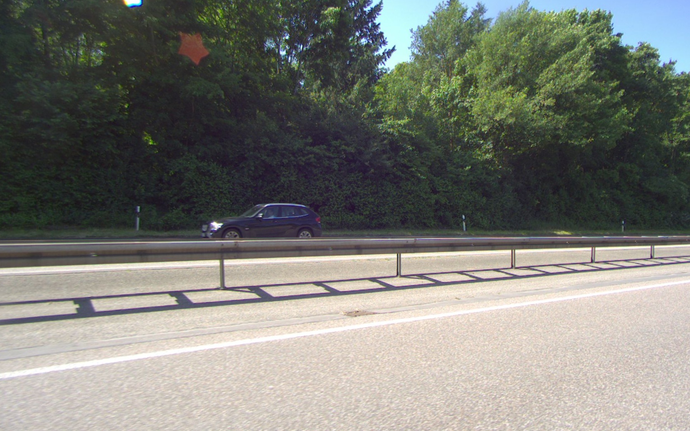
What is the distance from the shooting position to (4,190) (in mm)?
17780

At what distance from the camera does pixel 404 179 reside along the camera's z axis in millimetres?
28682

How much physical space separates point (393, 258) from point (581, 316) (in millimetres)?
5261

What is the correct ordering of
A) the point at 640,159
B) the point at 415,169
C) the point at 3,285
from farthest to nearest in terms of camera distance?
the point at 640,159, the point at 415,169, the point at 3,285

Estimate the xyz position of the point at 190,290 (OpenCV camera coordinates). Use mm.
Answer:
(-2619, 1220, 6927)

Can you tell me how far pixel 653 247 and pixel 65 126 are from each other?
26.4 metres

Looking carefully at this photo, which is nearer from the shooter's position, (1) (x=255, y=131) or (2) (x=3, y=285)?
(2) (x=3, y=285)

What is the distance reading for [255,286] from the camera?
7.51m

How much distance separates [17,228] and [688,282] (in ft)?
75.1

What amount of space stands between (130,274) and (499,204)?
103 feet

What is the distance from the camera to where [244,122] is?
23716 millimetres

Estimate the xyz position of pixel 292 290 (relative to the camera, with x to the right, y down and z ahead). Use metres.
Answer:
(-0.95, 1.31, 7.43)

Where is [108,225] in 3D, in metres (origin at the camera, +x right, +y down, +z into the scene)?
(-11.12, 0.46, 19.25)

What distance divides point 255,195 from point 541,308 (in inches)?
756

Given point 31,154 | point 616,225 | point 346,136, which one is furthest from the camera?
point 616,225

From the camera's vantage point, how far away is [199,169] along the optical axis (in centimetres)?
2227

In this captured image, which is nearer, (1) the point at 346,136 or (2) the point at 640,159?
(1) the point at 346,136

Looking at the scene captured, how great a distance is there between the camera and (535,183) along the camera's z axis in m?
38.5

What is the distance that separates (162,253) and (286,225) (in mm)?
8861

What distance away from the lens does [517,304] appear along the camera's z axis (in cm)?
713

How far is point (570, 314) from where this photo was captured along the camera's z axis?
6.45m

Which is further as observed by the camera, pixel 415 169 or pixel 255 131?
pixel 415 169

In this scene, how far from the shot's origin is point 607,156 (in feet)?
174
